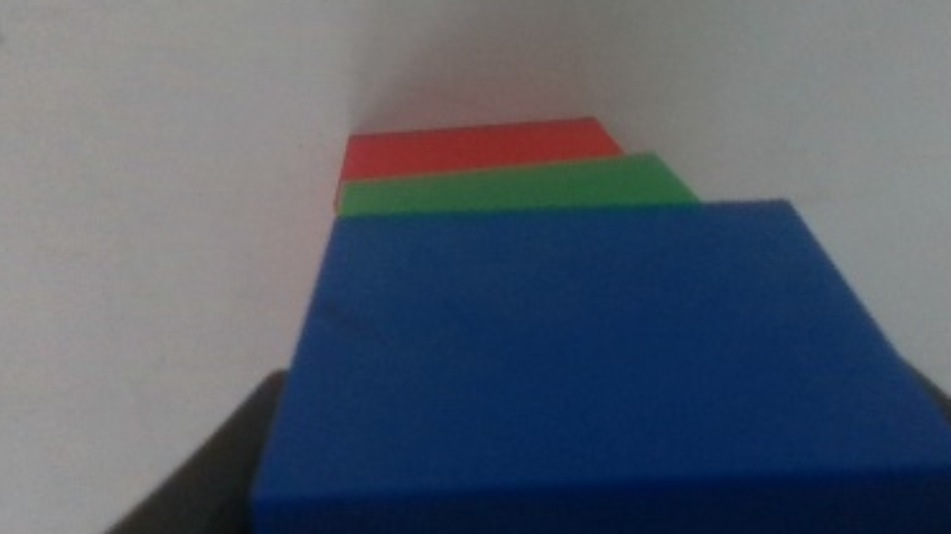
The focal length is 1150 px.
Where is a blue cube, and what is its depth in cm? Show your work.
Pixel: (608, 390)
Opposite edges: (280, 409), (934, 409)
Apparent span = 934 - 280 = 654 px
True span ≈ 5.8 cm
Distance from the camera = focal length * true span / apparent span = 1150 * 5.8 / 654 = 10.2 cm
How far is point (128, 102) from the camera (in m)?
0.23
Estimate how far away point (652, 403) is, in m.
0.10
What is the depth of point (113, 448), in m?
0.24
